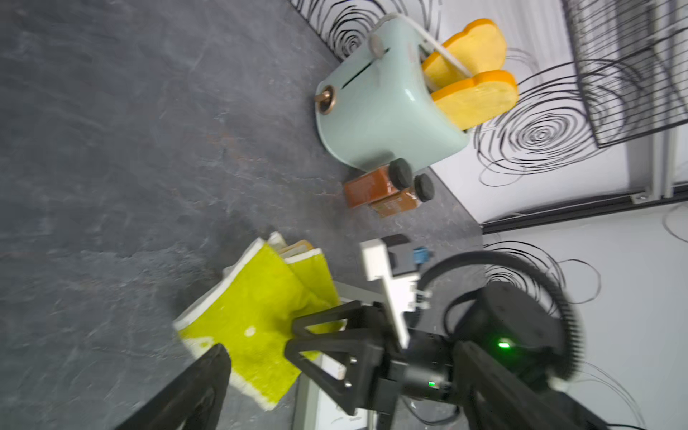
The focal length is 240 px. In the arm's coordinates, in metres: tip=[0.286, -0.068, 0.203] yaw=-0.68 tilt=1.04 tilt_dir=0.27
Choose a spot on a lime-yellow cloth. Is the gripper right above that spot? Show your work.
Lime-yellow cloth: pixel (268, 291)
Spot straight below the gripper: (216, 327)
Gap right in the picture ≈ 0.040 m
Gap up in the picture ≈ 0.026 m
Picture right, in the arm's axes = (cos(yaw), sin(yaw)) = (cos(-0.68), sin(-0.68)) = (0.778, -0.629)
Picture up, in the arm's axes = (-sin(yaw), cos(yaw)) = (0.629, 0.778)
Move = gap right × picture right + gap up × picture up = 0.040 × (0.778, -0.629) + 0.026 × (0.629, 0.778) = (0.047, -0.005) m
New position = tip + move = (0.286, -0.068) + (0.047, -0.005) = (0.333, -0.073) m
Distance to move = √(0.047² + (-0.005)²) = 0.047 m
Lined up (within 0.02 m)? 0.047 ≥ 0.02, so no
